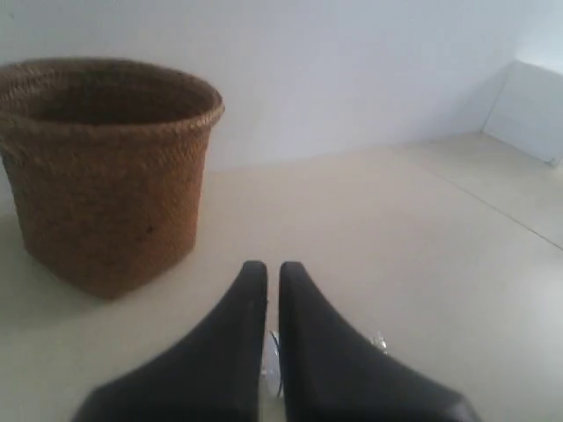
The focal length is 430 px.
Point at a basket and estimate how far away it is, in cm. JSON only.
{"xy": [106, 175], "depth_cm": 43.1}
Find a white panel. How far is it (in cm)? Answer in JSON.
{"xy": [528, 105], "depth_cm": 109.0}
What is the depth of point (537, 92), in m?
1.066
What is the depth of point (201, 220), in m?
0.677
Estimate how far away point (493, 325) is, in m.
0.575
